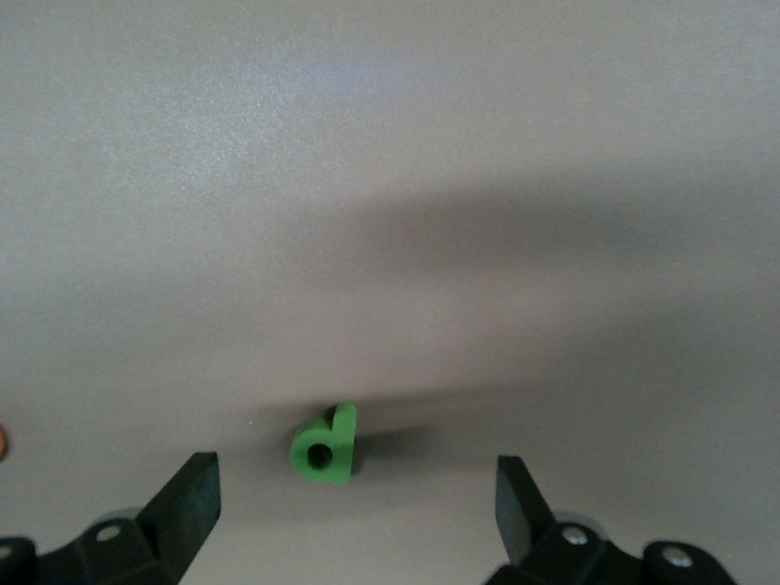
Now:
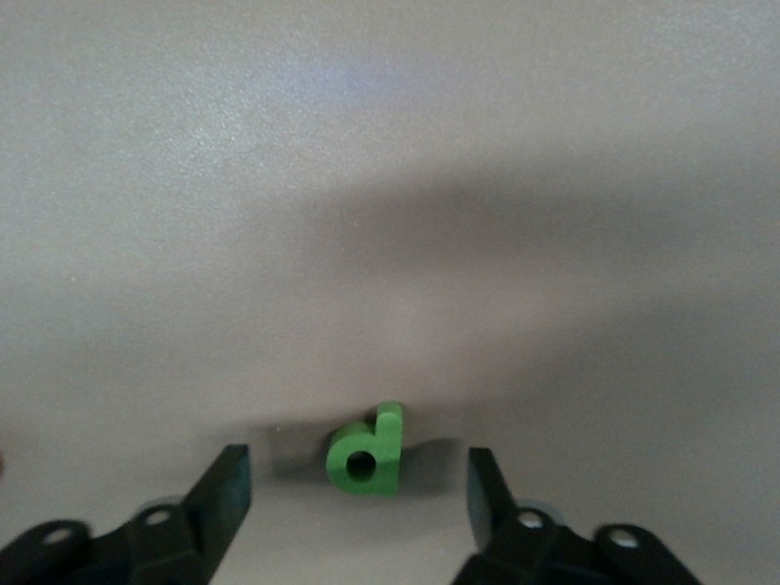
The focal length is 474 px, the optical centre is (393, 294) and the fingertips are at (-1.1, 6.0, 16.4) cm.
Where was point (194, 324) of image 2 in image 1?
[182, 329]
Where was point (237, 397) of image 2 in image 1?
[218, 392]
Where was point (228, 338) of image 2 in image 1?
[211, 342]
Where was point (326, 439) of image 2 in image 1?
[294, 429]
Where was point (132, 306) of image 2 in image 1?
[128, 312]
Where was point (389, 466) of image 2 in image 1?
[343, 457]
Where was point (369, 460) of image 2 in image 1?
[326, 451]
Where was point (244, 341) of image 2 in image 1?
[225, 344]
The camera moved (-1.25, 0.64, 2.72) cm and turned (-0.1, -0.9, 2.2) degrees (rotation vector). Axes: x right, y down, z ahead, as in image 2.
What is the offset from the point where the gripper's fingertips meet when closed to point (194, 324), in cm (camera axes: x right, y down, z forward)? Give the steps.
Same point in image 1: (182, 329)
Lens distortion: small
Corrected for the turn = (182, 329) rotated by (0.1, 0.9, -2.2) degrees = (192, 336)
Disparity in y = 336 − 324 = 12 px
Pixels from centre = 336 − 294 = 42 px
Depth = (focal length × move down − pixels from centre × move ahead) / disparity = (474 × 0.64 − 42 × 2.72) / 12 = (303.36 − 114.24) / 12 = 189.12 / 12 = 15.8 cm
Right of the camera = (x − centre x) × depth / focal length = (194 − 393) × 15.8 / 474 = -6.6 cm
Down from the camera = (y − centre y) × depth / focal length = (324 − 294) × 15.8 / 474 = 1.0 cm
Offset = (right, down, depth) − fingertips = (-6.6, 1.0, 15.8) − (-1.1, 6.0, 16.4) = (-5.5, -5.0, -0.6) cm
Would closing now pinch that exact spot? no
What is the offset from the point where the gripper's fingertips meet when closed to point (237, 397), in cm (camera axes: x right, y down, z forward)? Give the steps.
Same point in image 1: (218, 392)
Lens distortion: small, but the shift is too small to rely on once the turn is undone
Estimated depth ≈ 16.2 cm
Right of the camera = (x − centre x) × depth / focal length = (237 − 393) × 16.2 / 474 = -5.3 cm
Down from the camera = (y − centre y) × depth / focal length = (397 − 294) × 16.2 / 474 = 3.5 cm
Offset = (right, down, depth) − fingertips = (-5.3, 3.5, 16.2) − (-1.1, 6.0, 16.4) = (-4.2, -2.5, -0.2) cm
Would closing now pinch that exact spot? no
